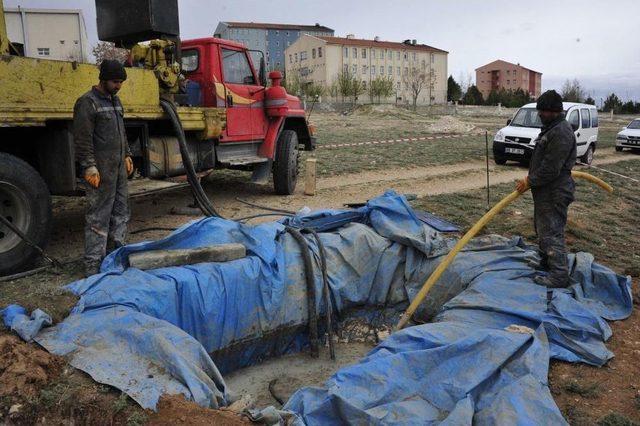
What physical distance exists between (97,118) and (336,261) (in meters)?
2.80

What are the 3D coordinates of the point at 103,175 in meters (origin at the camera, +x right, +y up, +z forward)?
(-2.10, 0.36, 4.99)

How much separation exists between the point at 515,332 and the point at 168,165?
5112mm

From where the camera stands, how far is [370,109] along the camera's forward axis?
40.9 metres

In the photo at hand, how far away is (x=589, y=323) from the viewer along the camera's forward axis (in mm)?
4293

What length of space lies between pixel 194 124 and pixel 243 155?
1.54 metres

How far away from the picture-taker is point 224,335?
4.75m

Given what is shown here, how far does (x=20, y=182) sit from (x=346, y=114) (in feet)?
128

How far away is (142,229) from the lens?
6.63 m

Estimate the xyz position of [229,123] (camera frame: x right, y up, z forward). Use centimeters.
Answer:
(-146, 144, 829)

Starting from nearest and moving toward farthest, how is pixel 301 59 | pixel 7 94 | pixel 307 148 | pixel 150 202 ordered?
pixel 7 94, pixel 150 202, pixel 307 148, pixel 301 59

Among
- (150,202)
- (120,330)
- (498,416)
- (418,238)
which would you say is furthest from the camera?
(150,202)

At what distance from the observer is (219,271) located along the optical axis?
4.68m

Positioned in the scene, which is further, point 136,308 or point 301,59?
point 301,59

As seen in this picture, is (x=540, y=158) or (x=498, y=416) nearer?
(x=498, y=416)

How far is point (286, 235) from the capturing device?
558 cm

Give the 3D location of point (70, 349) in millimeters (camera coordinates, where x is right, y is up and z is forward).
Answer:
(-1667, -912, 3439)

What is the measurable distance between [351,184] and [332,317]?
534 centimetres

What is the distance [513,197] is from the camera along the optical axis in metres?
5.06

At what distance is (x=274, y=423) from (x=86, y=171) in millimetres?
3034

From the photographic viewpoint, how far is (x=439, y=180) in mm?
11602

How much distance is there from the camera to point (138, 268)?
4.52 metres

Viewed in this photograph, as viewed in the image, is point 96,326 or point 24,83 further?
point 24,83
